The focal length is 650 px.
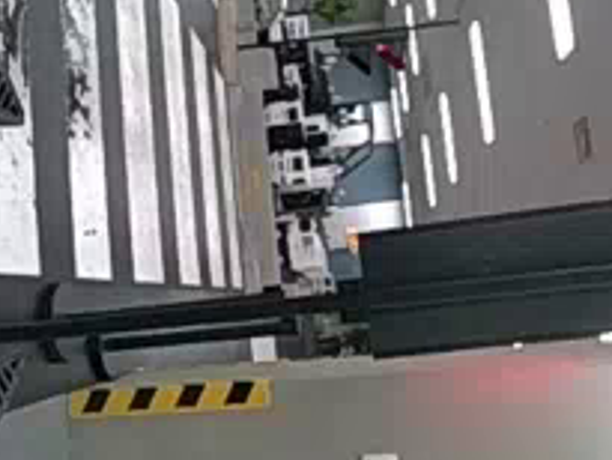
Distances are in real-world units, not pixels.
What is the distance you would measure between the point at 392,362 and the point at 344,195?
223.85 inches

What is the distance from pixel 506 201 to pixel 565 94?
205.9 cm

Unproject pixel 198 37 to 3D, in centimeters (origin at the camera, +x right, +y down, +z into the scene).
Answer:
(-98.0, -173.8, 578.1)

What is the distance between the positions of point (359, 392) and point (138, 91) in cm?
235.2

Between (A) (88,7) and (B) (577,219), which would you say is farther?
(A) (88,7)

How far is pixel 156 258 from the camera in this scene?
12.590 ft

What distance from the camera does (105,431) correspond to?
2402 mm

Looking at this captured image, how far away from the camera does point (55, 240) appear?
98.26 inches

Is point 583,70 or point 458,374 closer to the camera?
point 458,374

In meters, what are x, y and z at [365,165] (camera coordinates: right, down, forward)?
(0.706, -0.790, 8.117)

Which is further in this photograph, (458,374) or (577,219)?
(458,374)

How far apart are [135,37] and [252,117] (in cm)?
356.2

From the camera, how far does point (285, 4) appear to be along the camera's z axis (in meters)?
7.816

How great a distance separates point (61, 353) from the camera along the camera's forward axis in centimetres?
239.7

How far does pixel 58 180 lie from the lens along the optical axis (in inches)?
101.25

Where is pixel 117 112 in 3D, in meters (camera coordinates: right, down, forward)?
(-1.012, -0.633, 3.393)

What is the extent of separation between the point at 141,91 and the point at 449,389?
2.551 meters

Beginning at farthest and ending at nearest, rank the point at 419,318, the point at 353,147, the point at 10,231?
the point at 353,147 → the point at 10,231 → the point at 419,318

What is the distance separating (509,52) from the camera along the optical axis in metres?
5.979

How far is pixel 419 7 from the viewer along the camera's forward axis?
7.540 meters

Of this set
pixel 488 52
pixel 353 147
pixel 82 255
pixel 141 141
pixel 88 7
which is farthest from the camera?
pixel 353 147

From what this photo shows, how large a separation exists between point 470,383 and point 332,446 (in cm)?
53.0

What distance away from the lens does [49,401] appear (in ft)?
7.489
